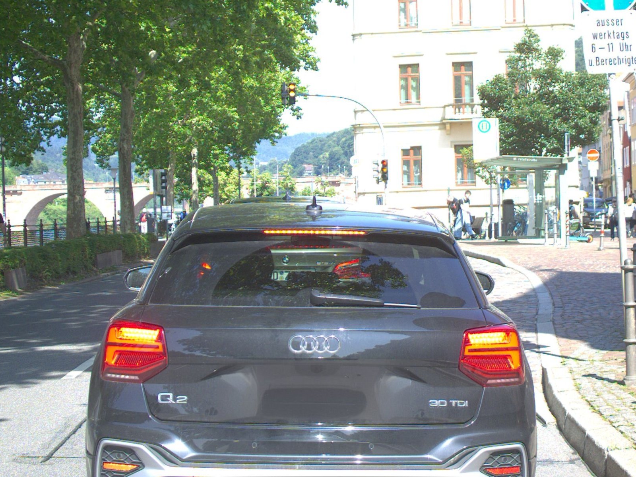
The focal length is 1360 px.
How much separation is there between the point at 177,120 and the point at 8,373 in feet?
194

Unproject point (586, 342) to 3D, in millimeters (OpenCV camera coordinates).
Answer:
(2681, 1027, 13571)

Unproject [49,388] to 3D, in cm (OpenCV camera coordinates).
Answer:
(-222, 123, 1131)

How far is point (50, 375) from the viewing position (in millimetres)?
12152

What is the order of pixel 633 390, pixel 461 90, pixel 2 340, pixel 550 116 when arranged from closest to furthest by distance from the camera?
pixel 633 390
pixel 2 340
pixel 550 116
pixel 461 90

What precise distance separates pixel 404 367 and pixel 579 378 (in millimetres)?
5801

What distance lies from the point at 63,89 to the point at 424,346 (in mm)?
36965

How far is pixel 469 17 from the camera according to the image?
68.5 meters

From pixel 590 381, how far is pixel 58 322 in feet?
33.2

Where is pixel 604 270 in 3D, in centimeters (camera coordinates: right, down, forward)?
(509, 56, 2416)

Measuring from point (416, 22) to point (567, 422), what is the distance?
6092cm

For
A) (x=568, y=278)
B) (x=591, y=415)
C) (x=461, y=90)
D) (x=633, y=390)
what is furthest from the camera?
(x=461, y=90)

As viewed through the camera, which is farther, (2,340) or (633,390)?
(2,340)

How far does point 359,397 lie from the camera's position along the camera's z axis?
5.04 m

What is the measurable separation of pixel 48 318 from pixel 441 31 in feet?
168

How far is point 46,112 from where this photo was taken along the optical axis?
48.5m

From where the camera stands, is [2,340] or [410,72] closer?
[2,340]

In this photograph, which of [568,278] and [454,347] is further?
[568,278]

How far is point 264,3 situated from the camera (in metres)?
35.5

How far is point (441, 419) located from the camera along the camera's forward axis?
498cm

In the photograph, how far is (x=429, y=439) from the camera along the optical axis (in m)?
4.93

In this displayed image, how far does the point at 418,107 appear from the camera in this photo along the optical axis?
68787 mm

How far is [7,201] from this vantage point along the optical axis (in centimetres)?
3423
